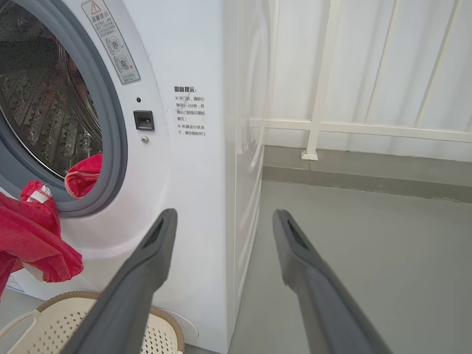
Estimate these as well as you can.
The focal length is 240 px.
whats closer to the camera the white railing or the slanted warning sticker seen at [120, 57]
=> the slanted warning sticker
Give an estimate of the distance between the white railing seen at [412, 132] and the washing machine seen at [52, 81].
=> around 50.0 in
Determine the physical width of the printed notice seen at [190, 102].
=> around 1.2 in
What is the direct line distance between the printed notice seen at [190, 102] and the slanted warning sticker seen at [120, 57]?
=> around 3.5 in
What's the overall length of the printed notice seen at [190, 102]?
=> around 1.8 in
How far away does the printed notice seen at [190, 102] sit from the point where this was shot?
=> around 8.8 in
